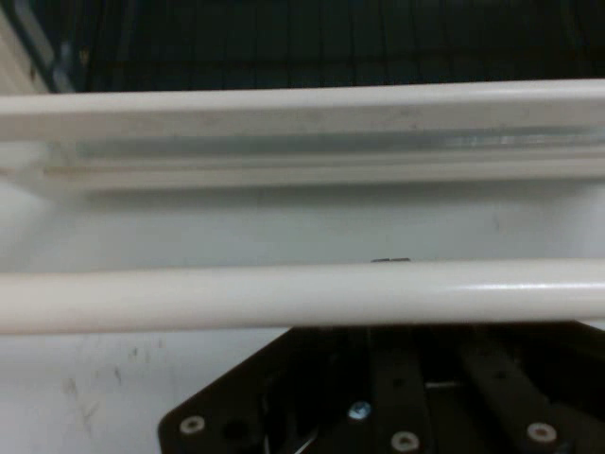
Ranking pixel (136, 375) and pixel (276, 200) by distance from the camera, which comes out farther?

pixel (276, 200)

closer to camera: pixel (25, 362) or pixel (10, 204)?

pixel (25, 362)

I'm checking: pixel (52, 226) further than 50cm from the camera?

no

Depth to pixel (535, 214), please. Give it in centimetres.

approx. 41cm

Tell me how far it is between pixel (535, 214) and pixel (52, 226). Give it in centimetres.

approx. 34cm

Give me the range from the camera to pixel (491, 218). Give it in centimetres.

approx. 41cm

